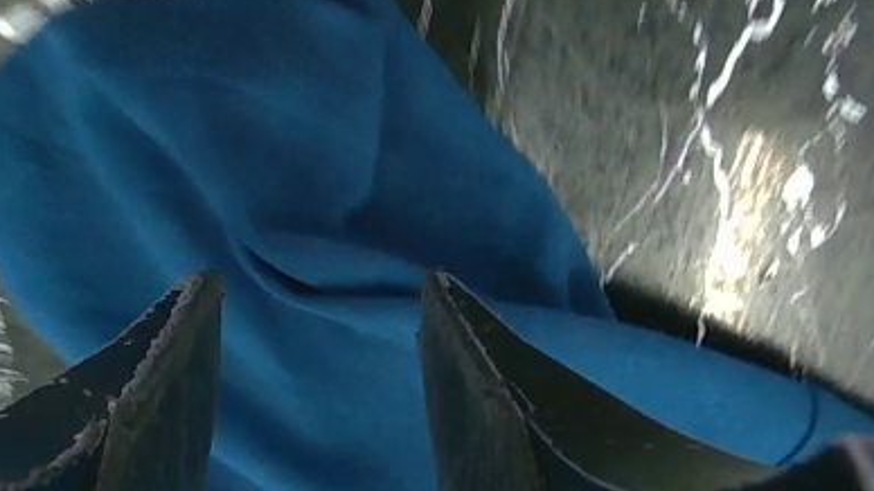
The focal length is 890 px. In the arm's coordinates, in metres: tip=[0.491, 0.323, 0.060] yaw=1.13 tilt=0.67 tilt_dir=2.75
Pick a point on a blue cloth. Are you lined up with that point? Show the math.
Blue cloth: pixel (264, 131)
Going straight down, the gripper lands at: (325, 233)
Offset right in the image ~ -0.012 m
Offset up in the image ~ 0.022 m
Image right, in the arm's axes = (cos(yaw), sin(yaw)) = (cos(1.13), sin(1.13)) = (0.427, 0.904)
Image up, in the arm's axes = (-sin(yaw), cos(yaw)) = (-0.904, 0.427)
Move = offset right * image right + offset up * image up = -0.012 * (0.427, 0.904) + 0.022 * (-0.904, 0.427) = (-0.025, -0.001) m
Goal = tip + move = (0.491, 0.323) + (-0.025, -0.001) = (0.466, 0.322) m
Length of the move = sqrt((-0.025)**2 + (-0.001)**2) = 0.025 m
Lined up (within 0.02 m)? 0.025 >= 0.02, so no
